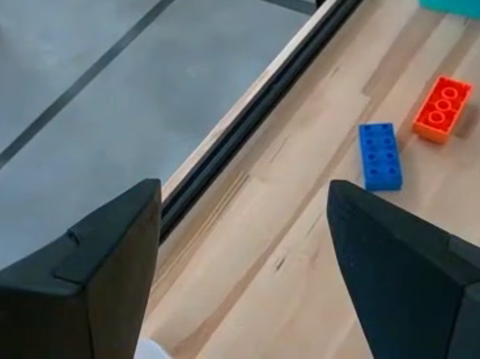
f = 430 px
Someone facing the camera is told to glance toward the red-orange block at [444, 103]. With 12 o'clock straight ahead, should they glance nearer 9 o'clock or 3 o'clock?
9 o'clock

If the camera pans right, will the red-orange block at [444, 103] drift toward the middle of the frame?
Yes

